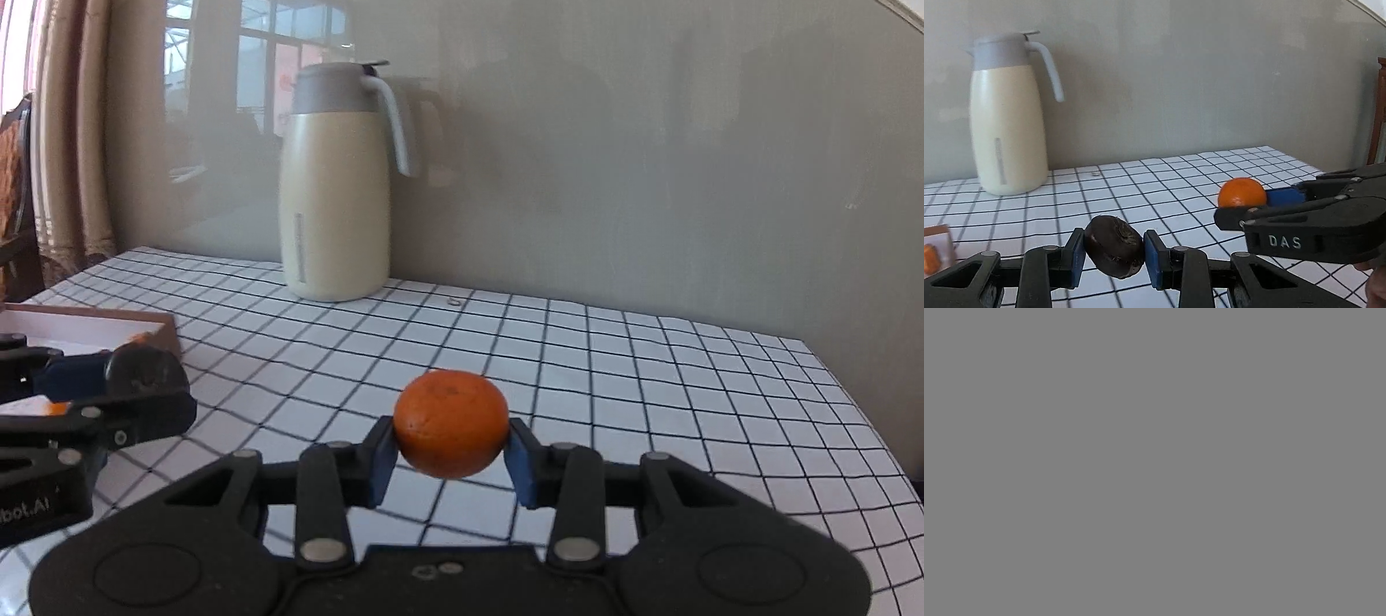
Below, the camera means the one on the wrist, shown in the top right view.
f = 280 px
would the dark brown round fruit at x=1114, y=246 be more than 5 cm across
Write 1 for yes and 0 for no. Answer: 0
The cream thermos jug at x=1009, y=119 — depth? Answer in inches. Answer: 16.5 in from the camera.
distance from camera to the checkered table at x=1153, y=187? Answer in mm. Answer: I'd say 481 mm.
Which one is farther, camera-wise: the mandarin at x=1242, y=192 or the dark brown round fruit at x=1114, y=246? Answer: Probably the mandarin.
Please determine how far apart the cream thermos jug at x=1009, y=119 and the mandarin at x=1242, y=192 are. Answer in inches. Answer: I'd say 13.9 in.
